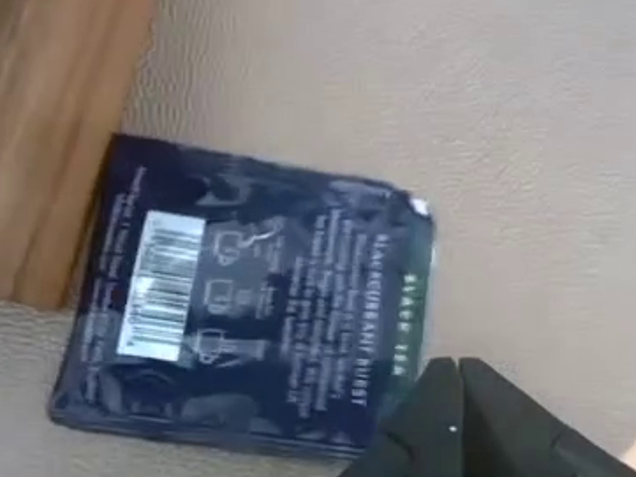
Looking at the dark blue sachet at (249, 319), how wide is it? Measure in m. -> 0.072 m
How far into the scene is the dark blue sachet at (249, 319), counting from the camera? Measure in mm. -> 119 mm
